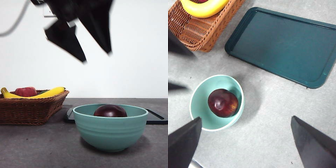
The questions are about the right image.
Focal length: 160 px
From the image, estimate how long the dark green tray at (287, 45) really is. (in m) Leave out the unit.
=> 0.271
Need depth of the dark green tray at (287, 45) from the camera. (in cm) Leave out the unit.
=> 38.4
